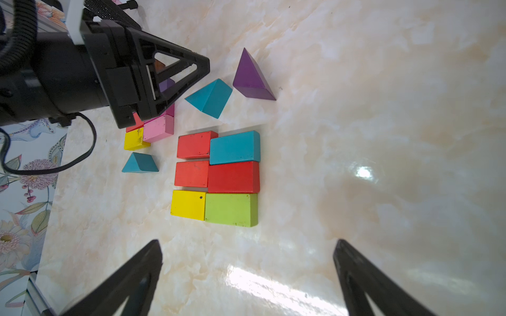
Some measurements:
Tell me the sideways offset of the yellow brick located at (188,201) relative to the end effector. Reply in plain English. I need to move sideways to line up with the yellow brick located at (188,201), and the move is 7.4 centimetres to the left.
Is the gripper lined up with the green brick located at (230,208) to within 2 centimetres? no
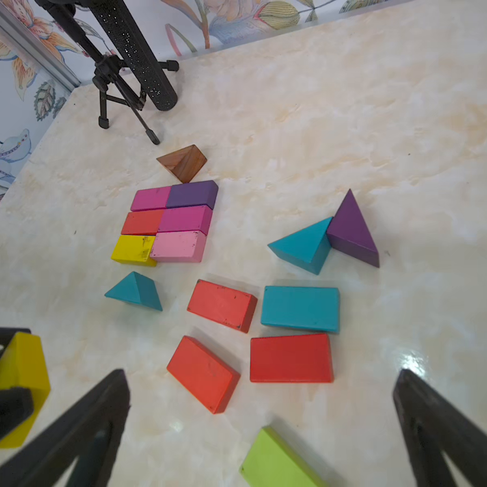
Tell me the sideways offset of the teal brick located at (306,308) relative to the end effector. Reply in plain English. I need to move sideways to line up with the teal brick located at (306,308), and the move is 3.4 centimetres to the right.
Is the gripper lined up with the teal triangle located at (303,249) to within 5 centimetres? yes
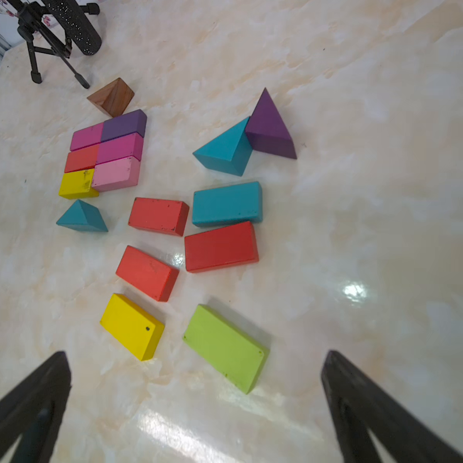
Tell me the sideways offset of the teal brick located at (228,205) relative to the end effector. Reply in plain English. I need to move sideways to line up with the teal brick located at (228,205), and the move is 2.7 centimetres to the right.
